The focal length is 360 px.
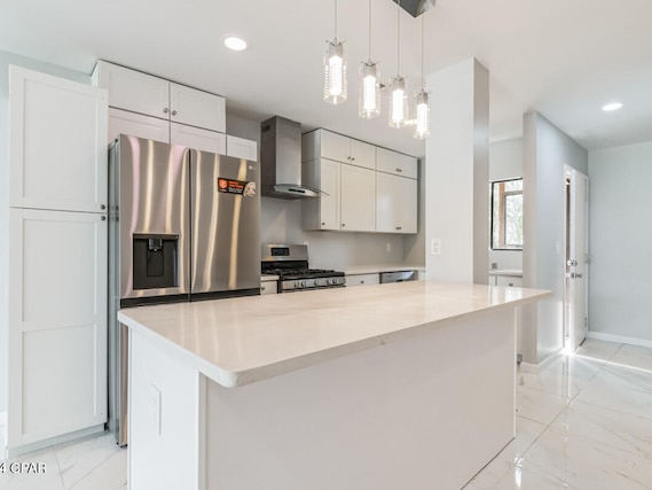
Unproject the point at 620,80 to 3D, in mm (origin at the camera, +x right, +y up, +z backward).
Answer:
(2214, 1230, -2647)

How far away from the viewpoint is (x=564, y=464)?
6.29ft

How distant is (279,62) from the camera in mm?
2446

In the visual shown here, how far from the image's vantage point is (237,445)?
3.02 feet

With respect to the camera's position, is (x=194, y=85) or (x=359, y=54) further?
(x=194, y=85)

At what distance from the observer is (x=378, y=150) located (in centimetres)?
451

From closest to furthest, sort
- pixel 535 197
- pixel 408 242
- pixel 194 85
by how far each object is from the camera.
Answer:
pixel 194 85 → pixel 535 197 → pixel 408 242

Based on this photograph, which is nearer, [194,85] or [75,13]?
[75,13]

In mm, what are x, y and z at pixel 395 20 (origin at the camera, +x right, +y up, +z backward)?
(388, 1242, -1964)

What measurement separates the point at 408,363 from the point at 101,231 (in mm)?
2045

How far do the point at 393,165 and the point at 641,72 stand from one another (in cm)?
259

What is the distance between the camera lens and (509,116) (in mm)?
3416

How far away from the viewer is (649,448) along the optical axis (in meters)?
2.08

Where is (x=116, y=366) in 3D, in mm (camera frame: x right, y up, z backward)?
(-1293, -750, -2208)

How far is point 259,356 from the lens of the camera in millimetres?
762

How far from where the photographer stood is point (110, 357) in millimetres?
2278

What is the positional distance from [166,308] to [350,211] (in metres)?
3.02

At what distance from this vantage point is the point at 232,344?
84 cm

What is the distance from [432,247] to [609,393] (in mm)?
1963

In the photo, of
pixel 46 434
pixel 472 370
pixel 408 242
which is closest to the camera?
pixel 472 370

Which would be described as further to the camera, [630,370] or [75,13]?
[630,370]

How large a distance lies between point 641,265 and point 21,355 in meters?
5.95

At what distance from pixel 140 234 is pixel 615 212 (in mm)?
5270
